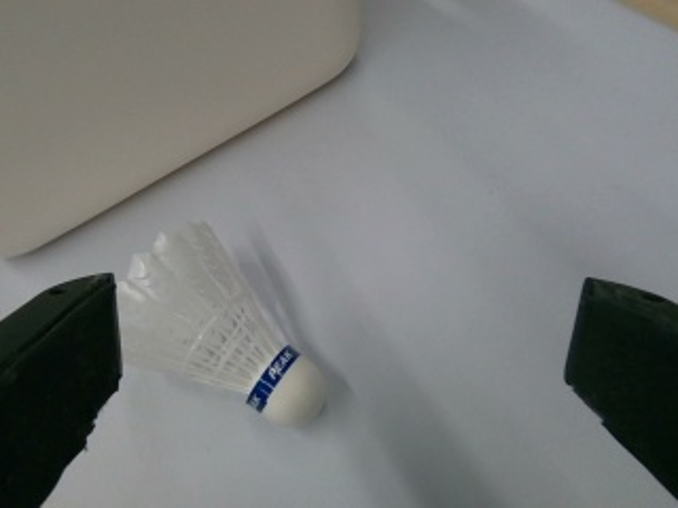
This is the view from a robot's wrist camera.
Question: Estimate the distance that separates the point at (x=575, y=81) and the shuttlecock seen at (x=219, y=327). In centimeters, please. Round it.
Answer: 20cm

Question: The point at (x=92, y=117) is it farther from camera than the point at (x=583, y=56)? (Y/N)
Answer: N

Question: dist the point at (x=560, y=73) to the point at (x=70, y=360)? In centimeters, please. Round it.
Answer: 24cm

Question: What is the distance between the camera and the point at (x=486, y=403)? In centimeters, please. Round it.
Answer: 17cm

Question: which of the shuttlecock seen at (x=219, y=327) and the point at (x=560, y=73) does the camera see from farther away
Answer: the point at (x=560, y=73)

